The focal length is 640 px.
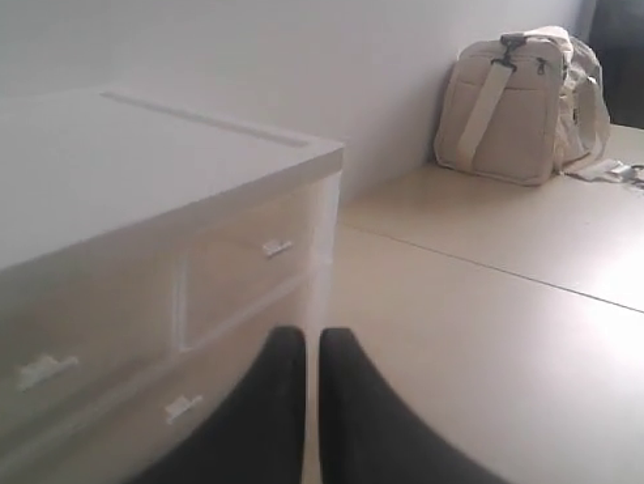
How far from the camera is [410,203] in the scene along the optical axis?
3.486 ft

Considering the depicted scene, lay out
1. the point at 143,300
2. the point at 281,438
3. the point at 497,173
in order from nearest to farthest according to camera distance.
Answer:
the point at 281,438, the point at 143,300, the point at 497,173

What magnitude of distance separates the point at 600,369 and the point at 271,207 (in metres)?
0.403

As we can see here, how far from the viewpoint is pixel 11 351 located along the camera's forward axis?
0.269 metres

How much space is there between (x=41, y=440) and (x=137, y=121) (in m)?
0.276

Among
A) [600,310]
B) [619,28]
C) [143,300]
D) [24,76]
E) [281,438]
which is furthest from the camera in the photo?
[619,28]

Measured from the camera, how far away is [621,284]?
81.0 cm

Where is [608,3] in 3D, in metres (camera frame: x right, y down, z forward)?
(0.976, -0.814, 2.199)

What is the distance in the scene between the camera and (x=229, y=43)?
0.677 m

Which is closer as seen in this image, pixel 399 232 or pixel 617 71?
pixel 399 232

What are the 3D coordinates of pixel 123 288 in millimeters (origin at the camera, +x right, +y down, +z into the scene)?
(-97, 22, 314)

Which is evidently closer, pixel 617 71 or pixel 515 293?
pixel 515 293

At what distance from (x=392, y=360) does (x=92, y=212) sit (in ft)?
1.245

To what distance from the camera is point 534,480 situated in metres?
0.492

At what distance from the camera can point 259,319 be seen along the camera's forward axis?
1.440ft

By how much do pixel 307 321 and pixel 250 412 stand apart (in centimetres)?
42.4

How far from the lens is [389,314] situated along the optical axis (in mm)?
716

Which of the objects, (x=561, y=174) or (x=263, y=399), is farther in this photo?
(x=561, y=174)

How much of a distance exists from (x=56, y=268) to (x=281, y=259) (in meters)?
0.189

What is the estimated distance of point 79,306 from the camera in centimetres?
29.1

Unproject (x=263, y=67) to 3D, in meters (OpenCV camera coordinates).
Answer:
(-0.068, -0.202, 0.738)

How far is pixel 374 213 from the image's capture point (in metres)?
1.011
